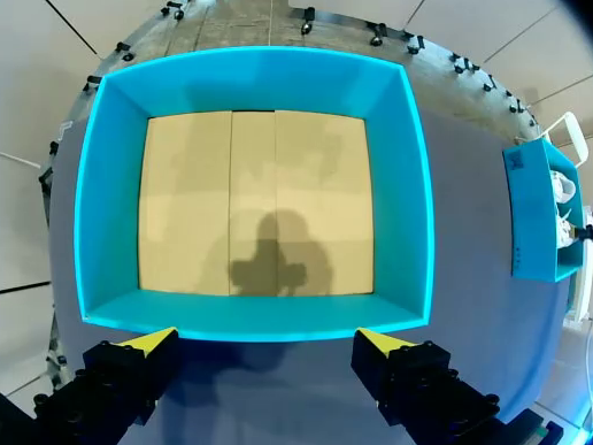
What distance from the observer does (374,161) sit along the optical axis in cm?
35.0

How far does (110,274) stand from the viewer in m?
0.235

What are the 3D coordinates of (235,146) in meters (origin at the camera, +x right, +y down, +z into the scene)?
(-0.089, -0.114, 0.340)

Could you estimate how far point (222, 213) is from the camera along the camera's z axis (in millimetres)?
332

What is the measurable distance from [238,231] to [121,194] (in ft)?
0.579

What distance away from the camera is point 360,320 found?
23.0 cm

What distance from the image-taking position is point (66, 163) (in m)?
0.299

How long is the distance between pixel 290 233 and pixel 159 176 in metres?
0.217

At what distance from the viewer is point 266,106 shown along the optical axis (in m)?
0.340

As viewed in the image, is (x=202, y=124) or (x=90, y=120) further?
(x=202, y=124)

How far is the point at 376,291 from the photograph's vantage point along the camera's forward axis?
341 mm

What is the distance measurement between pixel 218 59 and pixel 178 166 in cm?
17.3

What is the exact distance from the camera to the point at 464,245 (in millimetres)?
383

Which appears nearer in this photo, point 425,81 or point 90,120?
point 90,120

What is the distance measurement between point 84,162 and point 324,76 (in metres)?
0.302

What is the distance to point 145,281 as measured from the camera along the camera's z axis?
309 mm

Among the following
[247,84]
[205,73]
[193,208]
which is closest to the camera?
[205,73]

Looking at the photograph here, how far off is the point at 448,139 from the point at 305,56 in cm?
33.4

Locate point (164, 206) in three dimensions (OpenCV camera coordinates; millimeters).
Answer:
(-193, -27, 322)

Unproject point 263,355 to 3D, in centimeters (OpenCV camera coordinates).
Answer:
(-4.6, 20.1, 32.6)

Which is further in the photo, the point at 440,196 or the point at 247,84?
the point at 440,196

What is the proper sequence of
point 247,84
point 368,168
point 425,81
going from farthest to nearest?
point 425,81
point 368,168
point 247,84

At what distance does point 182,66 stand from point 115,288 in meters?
0.293
